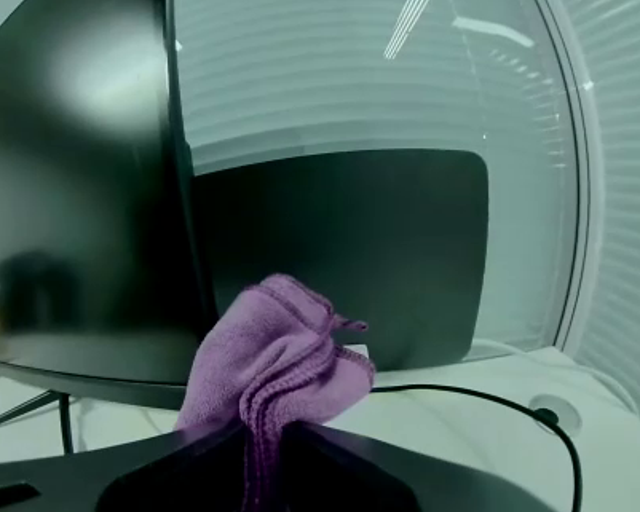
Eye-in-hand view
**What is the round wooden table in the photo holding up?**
The table isn't wooden; its surface is white.

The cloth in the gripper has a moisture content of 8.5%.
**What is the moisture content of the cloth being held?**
8.5%

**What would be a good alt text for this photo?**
A gripper holds a crumpled cloth in front of dark screens on a white desk by a glass partition.

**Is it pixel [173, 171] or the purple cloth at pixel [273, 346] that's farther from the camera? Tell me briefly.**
I think the purple cloth at pixel [273, 346].

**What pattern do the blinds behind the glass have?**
Horizontal stripes

